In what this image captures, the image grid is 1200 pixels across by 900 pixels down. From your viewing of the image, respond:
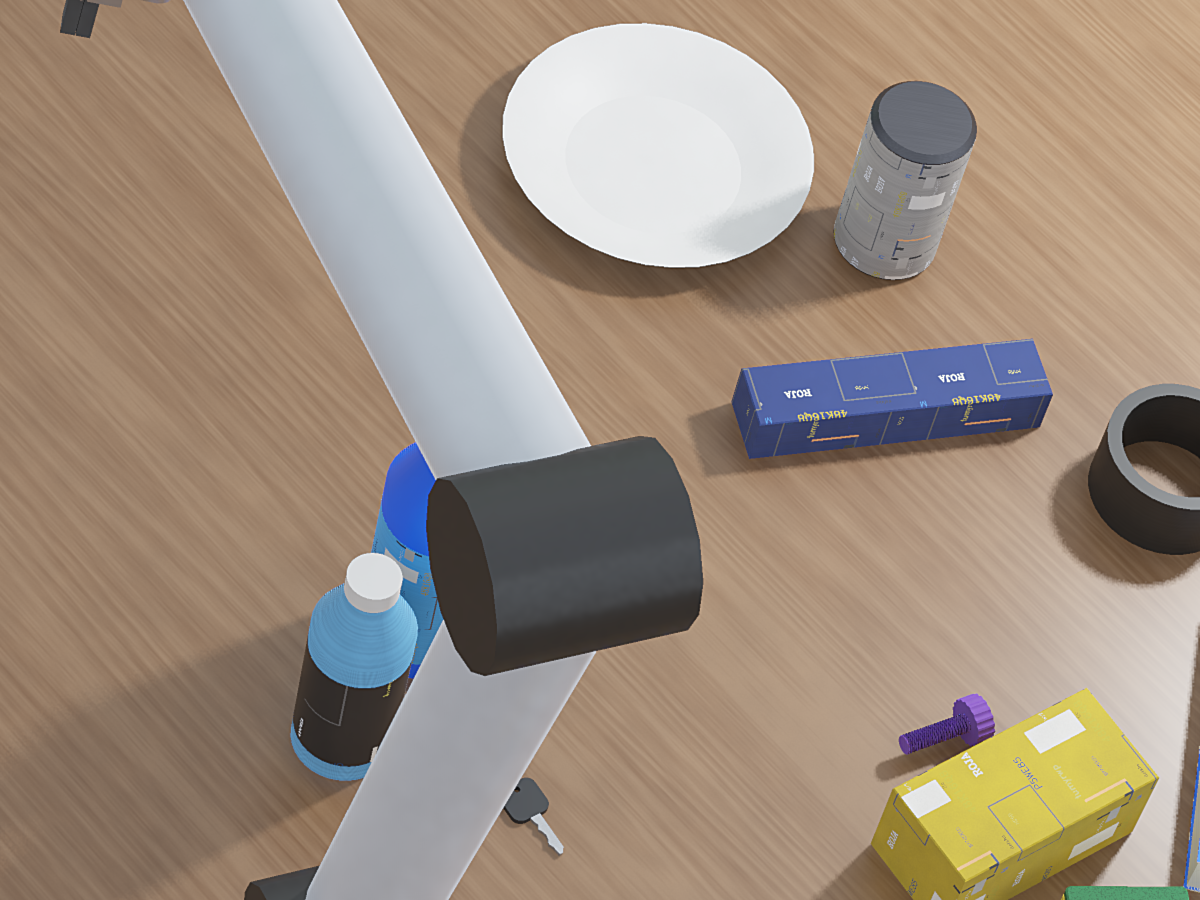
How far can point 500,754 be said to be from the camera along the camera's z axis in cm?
182.1

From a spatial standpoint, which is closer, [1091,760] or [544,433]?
[544,433]

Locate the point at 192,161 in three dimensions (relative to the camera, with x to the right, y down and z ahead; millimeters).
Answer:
(-252, -178, 2656)

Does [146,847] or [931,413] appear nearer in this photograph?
[146,847]

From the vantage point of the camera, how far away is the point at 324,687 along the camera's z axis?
7.692 ft

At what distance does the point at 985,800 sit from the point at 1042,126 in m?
0.564

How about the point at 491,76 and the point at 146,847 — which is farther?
the point at 491,76

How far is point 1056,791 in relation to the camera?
2.407m

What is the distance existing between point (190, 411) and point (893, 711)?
0.451 metres

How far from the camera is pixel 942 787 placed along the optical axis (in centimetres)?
239.7

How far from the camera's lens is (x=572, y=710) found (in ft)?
8.078

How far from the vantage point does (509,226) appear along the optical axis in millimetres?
2664

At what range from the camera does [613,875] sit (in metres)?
2.402

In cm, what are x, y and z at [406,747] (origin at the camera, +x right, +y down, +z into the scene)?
(-8.4, 12.9, 186.2)

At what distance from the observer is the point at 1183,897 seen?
241.3cm

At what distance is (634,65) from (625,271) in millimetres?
159

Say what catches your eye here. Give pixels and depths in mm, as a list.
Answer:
- box (891, 398): 2586 mm
- bottle (354, 670): 2320 mm

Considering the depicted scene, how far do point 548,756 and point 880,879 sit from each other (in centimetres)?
20.0
